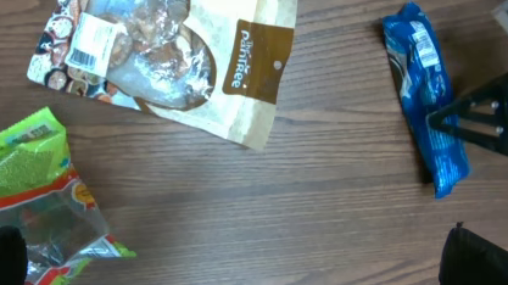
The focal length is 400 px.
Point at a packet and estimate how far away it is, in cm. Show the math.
Position in the image: (423, 80)
Edges: (402, 9), (453, 187)
Apparent size = √((453 − 402)² + (187 − 9)²) = 185 px
Actual size ≈ 18.8 cm
Depth = focal length × actual size / apparent size = 400 × 18.8 / 185 = 40.6 cm
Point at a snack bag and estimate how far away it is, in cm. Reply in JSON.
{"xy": [176, 55], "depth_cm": 35.6}
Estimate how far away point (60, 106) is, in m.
0.366
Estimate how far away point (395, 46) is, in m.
0.404
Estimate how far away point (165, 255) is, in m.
0.374
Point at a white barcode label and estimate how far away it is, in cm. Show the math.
Position in the image: (87, 59)
Edges: (84, 69), (101, 20)
Apparent size = √((101 − 84)² + (69 − 20)²) = 52 px
Actual size ≈ 4.6 cm
Depth = focal length × actual size / apparent size = 400 × 4.6 / 52 = 35.4 cm
